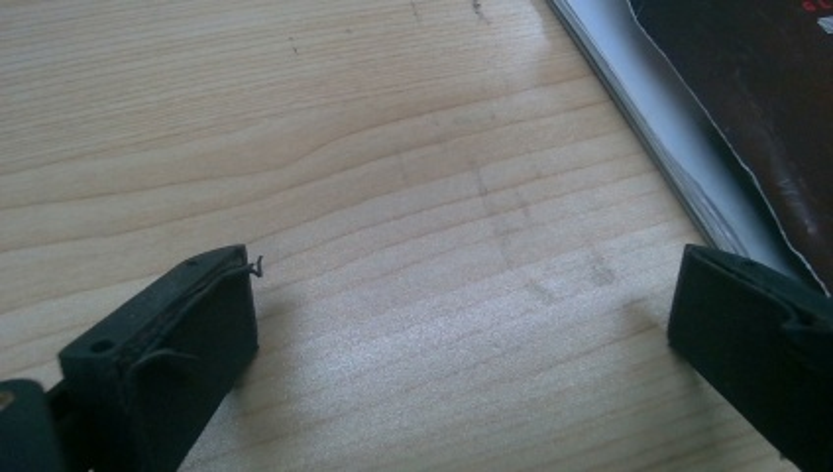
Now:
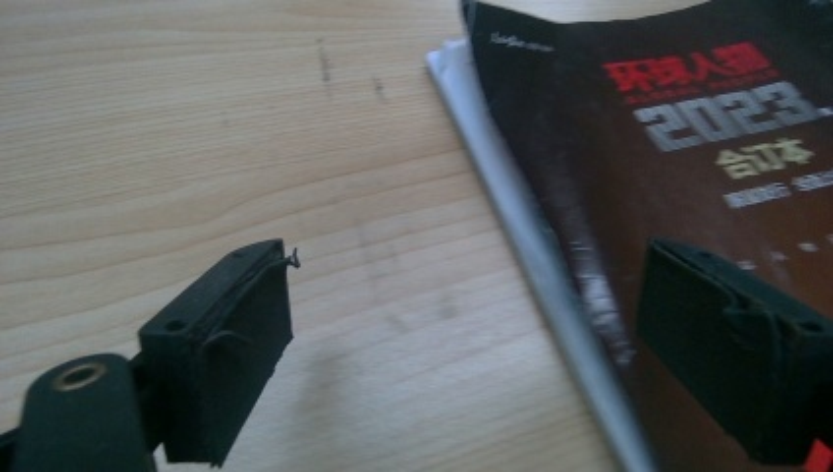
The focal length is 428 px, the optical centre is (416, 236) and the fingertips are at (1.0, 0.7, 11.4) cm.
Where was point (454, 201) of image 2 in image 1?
[591, 138]
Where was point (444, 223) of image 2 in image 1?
[583, 165]
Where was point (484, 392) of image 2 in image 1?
[665, 380]
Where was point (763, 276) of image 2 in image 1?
out of view
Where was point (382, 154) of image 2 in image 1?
[491, 83]
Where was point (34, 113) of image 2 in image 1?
[70, 44]
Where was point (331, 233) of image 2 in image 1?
[441, 178]
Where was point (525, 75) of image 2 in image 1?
out of view
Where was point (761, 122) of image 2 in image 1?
out of view
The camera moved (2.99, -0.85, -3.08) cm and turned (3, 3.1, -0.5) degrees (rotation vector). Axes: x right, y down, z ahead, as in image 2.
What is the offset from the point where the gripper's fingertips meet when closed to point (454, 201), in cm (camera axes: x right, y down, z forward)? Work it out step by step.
Match in image 1: (591, 138)
Lens distortion: small
Corrected for the turn = (591, 138) rotated by (-3, -3.1, 0.5) degrees = (564, 164)
Shift in x = 564 - 454 = 110 px
Pixels from centre = 564 - 416 = 148 px
Depth = (focal length × move right - pixels from centre × move ahead) / shift = (428 × 2.99 - 148 × (-3.08)) / 110 = (1279.72 - (-455.84)) / 110 = 1735.56 / 110 = 15.8 cm
Right of the camera = (x - centre x) × depth / focal length = (454 - 416) × 15.8 / 428 = 1.4 cm
Down from the camera = (y - centre y) × depth / focal length = (201 - 236) × 15.8 / 428 = -1.3 cm
Offset = (right, down, depth) - fingertips = (1.4, -1.3, 15.8) - (1.0, 0.7, 11.4) = (0.4, -2.0, 4.4) cm
Between the fingers? no
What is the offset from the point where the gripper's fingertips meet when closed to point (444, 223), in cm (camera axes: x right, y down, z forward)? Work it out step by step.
Match in image 1: (583, 165)
Lens distortion: small
Corrected for the turn = (583, 165) rotated by (-3, -3.1, 0.5) degrees = (556, 190)
Shift in x = 556 - 444 = 112 px
Pixels from centre = 556 - 416 = 140 px
Depth = (focal length × move right - pixels from centre × move ahead) / shift = (428 × 2.99 - 140 × (-3.08)) / 112 = (1279.72 - (-431.2)) / 112 = 1710.92 / 112 = 15.3 cm
Right of the camera = (x - centre x) × depth / focal length = (444 - 416) × 15.3 / 428 = 1.0 cm
Down from the camera = (y - centre y) × depth / focal length = (223 - 236) × 15.3 / 428 = -0.5 cm
Offset = (right, down, depth) - fingertips = (1.0, -0.5, 15.3) - (1.0, 0.7, 11.4) = (0.0, -1.2, 3.9) cm
Between the fingers? no
